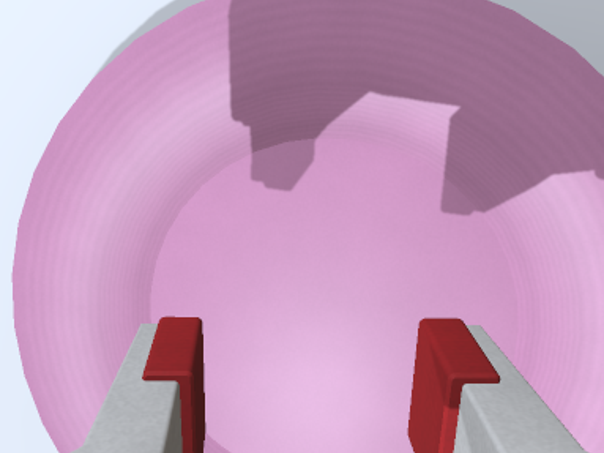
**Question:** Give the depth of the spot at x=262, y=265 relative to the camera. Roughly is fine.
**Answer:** Its depth is about 18 cm.

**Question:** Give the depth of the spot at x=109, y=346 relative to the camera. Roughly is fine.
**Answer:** Its depth is about 19 cm.

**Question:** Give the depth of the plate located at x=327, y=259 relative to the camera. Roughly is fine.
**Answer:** Its depth is about 18 cm.

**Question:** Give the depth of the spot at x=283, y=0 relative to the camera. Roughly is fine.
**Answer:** Its depth is about 16 cm.

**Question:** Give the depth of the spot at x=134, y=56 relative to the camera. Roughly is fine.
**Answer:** Its depth is about 17 cm.

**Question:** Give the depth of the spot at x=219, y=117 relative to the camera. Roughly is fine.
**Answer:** Its depth is about 17 cm.

